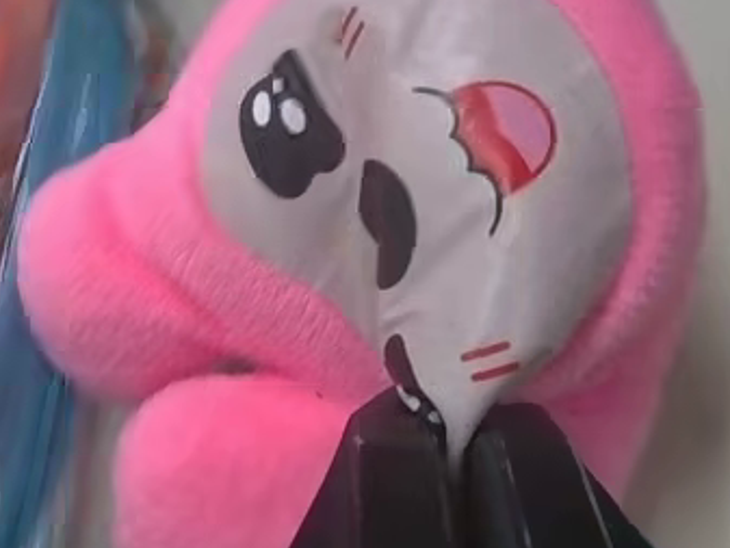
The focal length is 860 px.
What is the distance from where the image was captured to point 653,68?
9.9 cm

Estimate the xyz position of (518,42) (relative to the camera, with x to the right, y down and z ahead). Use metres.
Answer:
(0.016, -0.025, 0.095)

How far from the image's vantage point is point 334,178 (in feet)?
0.325

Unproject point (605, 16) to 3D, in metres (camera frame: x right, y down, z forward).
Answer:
(0.027, -0.029, 0.099)

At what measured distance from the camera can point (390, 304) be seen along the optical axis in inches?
3.63

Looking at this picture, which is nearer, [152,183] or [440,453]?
[440,453]

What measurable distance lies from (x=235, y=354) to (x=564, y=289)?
1.78 inches

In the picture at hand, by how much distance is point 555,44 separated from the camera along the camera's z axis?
0.096 m

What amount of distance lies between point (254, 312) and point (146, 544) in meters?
0.032

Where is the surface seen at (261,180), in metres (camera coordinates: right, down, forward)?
(-0.012, -0.011, 0.104)

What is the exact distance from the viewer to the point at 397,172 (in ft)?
0.310

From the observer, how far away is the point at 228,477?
10.3 cm

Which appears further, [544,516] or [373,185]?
[373,185]

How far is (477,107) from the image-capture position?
9.2 centimetres

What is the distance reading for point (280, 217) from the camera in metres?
0.103

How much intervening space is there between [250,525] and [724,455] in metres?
0.096

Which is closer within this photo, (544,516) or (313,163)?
(544,516)

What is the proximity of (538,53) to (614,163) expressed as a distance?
0.047 ft

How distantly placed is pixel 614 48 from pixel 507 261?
0.096 ft

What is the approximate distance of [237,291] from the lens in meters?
0.107
